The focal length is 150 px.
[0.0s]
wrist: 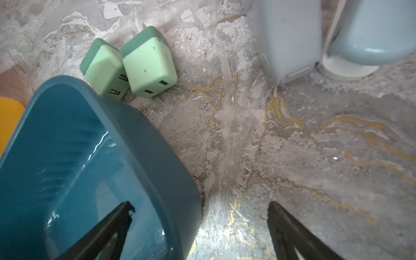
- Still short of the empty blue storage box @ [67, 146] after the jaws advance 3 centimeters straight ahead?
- yes
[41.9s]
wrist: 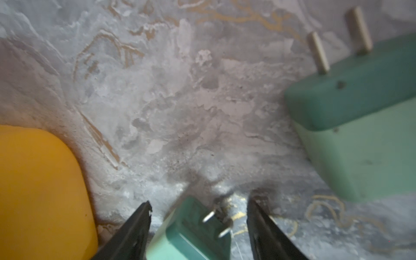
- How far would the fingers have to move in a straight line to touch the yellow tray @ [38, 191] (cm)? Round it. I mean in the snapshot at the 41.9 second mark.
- 11 centimeters
